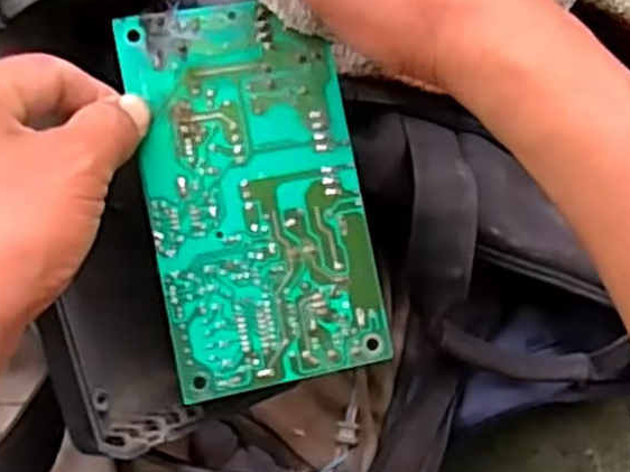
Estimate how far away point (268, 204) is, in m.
0.368
